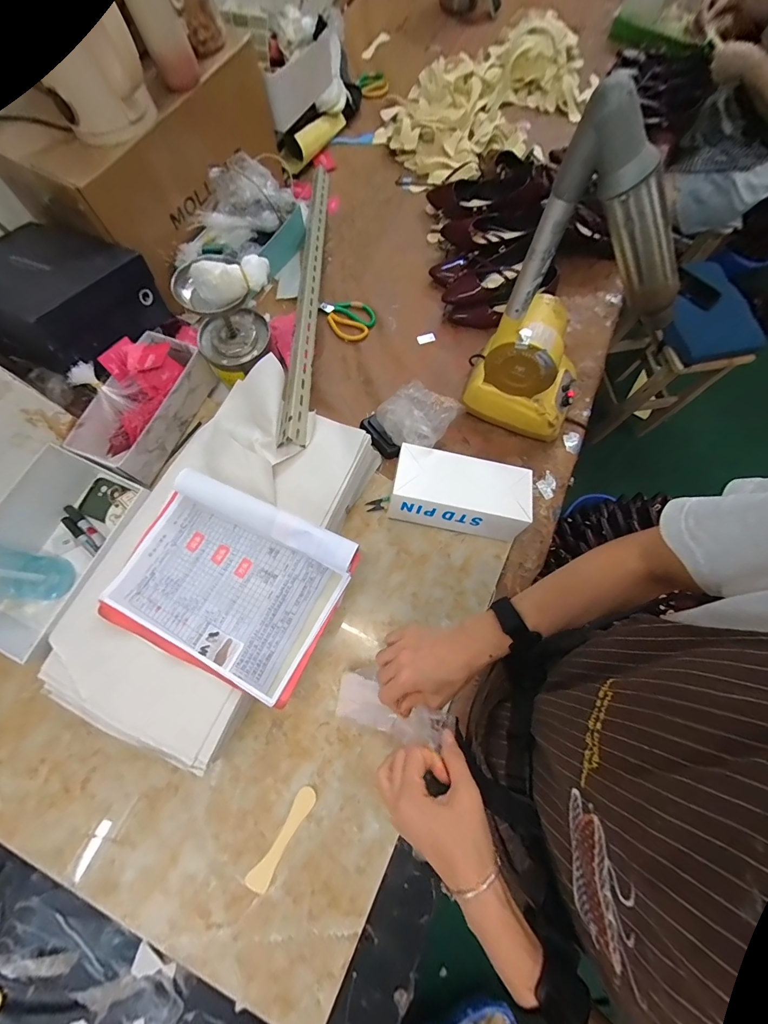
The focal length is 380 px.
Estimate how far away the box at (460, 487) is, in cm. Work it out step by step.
Edges: (394, 479), (532, 509)
Physical size across the line of sight: about 25.8 cm
Size in the image = sqrt((532 - 394)^2 + (509 - 479)^2) = 141 px
Depth = focal length * physical size / size in the image = 380 * 25.8 / 141 = 69.5 cm
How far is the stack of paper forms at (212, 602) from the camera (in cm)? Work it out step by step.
Edges: (142, 539), (323, 632)
Physical size across the line of sight: about 30.4 cm
Size in the image = sqrt((323 - 142)^2 + (632 - 539)^2) = 203 px
Depth = focal length * physical size / size in the image = 380 * 30.4 / 203 = 56.9 cm
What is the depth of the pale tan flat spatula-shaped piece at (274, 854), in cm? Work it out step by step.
Edges: (312, 788), (251, 891)
Physical size across the line of sight: about 18.2 cm
Size in the image = sqrt((312 - 251)^2 + (891 - 788)^2) = 120 px
Depth = focal length * physical size / size in the image = 380 * 18.2 / 120 = 57.6 cm
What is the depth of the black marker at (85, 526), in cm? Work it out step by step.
Edges: (67, 505), (103, 544)
Physical size across the line of sight: about 10.0 cm
Size in the image = sqrt((103 - 67)^2 + (544 - 505)^2) = 53 px
Depth = focal length * physical size / size in the image = 380 * 10.0 / 53 = 71.7 cm
